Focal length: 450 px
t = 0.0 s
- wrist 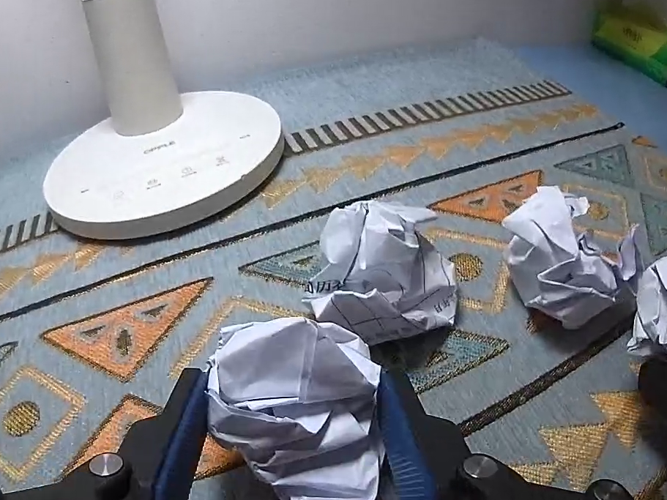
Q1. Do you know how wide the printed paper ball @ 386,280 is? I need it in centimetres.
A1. The printed paper ball @ 386,280: about 5.4 cm.

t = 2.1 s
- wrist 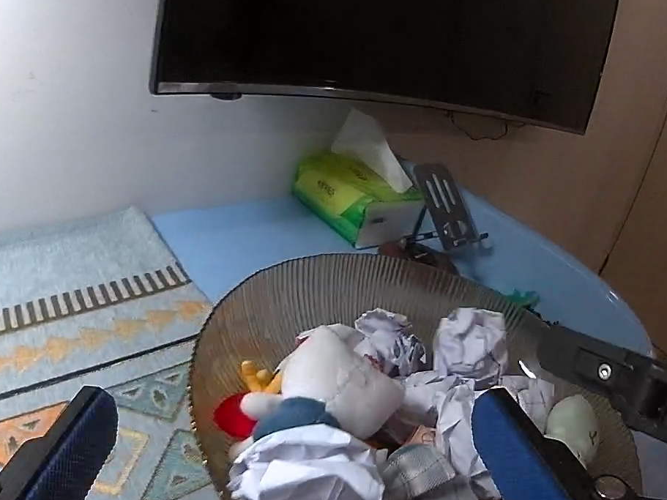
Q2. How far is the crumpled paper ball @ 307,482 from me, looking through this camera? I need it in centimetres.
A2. 12.2 cm or so.

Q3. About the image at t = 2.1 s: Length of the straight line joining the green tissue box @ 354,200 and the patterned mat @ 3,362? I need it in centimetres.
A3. It comes to 35.6 cm.

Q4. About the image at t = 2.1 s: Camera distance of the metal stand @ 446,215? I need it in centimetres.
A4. Somewhere near 41.6 cm.

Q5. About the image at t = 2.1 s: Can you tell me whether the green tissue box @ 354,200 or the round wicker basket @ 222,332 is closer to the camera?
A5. The round wicker basket is closest.

